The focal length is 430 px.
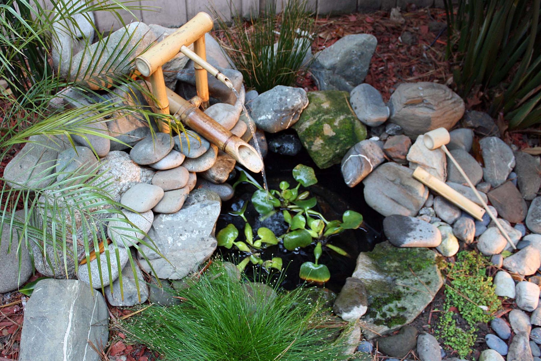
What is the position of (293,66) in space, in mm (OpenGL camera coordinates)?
(171, 830, -3115)

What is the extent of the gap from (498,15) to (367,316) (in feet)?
6.67

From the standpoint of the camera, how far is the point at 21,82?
2.50m

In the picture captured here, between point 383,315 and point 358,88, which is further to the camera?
point 358,88

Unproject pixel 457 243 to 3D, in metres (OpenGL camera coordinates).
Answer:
(1.14, -0.38, -2.60)

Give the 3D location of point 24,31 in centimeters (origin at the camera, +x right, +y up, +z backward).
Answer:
(-124, 75, -215)

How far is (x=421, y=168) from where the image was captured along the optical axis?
2.76 m

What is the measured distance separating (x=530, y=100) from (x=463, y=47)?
2.25 ft

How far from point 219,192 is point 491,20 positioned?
7.13 ft

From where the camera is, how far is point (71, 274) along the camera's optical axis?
7.14 feet

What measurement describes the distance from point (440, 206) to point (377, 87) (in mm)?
1128

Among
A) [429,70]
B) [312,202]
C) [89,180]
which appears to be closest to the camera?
[89,180]

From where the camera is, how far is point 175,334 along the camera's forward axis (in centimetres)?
190

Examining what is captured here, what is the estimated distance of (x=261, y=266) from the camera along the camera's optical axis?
2.49 m

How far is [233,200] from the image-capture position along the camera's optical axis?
2.86m

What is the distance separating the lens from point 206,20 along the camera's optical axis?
2438mm

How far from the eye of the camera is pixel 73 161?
2217mm

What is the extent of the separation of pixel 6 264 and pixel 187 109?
1.27 metres

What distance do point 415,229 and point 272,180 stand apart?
1.01m

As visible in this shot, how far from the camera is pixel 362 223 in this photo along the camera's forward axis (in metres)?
2.78

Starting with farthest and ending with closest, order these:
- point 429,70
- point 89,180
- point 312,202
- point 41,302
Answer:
1. point 429,70
2. point 312,202
3. point 89,180
4. point 41,302

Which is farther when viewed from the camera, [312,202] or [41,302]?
[312,202]

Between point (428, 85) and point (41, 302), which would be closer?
point (41, 302)
